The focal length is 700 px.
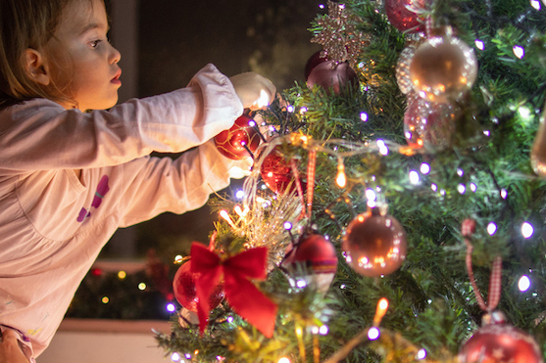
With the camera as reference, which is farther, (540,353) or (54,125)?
(54,125)

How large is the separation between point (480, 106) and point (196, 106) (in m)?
0.38

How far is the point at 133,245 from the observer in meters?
2.03

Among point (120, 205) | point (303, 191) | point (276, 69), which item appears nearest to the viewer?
point (303, 191)

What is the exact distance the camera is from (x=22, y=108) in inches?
38.9

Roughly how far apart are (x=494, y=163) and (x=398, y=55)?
0.72 feet

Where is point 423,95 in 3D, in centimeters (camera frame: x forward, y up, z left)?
(71, 8, -14)

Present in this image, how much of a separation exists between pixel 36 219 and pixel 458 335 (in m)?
0.61

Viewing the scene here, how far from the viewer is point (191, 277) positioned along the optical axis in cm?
92

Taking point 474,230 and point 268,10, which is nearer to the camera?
point 474,230

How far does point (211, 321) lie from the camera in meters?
0.93

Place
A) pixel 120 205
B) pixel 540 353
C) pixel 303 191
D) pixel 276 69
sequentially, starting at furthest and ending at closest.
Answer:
pixel 276 69
pixel 120 205
pixel 303 191
pixel 540 353

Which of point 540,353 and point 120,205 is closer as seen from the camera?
point 540,353

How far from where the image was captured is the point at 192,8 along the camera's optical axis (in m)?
2.06

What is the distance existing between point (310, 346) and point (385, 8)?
406mm

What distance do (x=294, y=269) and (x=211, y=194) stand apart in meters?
0.45

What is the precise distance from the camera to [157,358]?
1707mm

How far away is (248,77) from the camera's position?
39.9 inches

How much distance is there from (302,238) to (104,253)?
56.0 inches

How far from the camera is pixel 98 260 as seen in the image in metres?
1.95

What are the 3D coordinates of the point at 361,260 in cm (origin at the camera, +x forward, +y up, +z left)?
(69, -8, -9)

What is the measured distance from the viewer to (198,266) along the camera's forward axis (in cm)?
74

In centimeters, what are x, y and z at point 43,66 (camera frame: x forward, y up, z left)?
(107, 17, 35)
